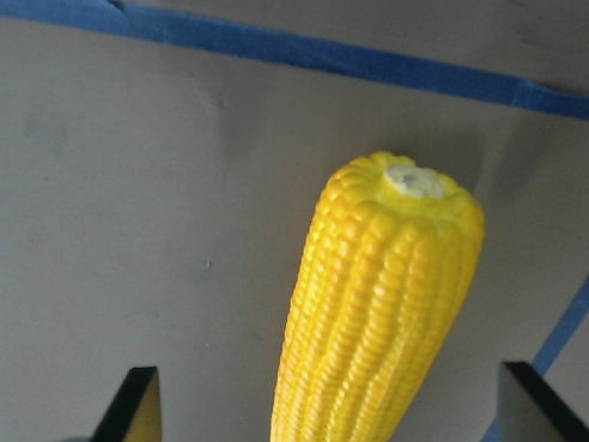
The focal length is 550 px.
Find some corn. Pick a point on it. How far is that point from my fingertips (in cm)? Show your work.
Where the fingertips would meet: at (323, 376), depth ≈ 16.0 cm
Corn: at (393, 244), depth ≈ 15.0 cm
Forward = object depth - fingertip depth = 15.0 - 16.0 = -1.0 cm
Right of the fingertips ≈ 1.8 cm
Down from the fingertips ≈ -4.0 cm
Total distance = √(forward² + right² + down²) = √((-1.0)² + 1.8² + (-4.0)²) = 4.5 cm
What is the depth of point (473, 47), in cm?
16.5
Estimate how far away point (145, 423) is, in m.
0.132
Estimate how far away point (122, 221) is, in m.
0.193
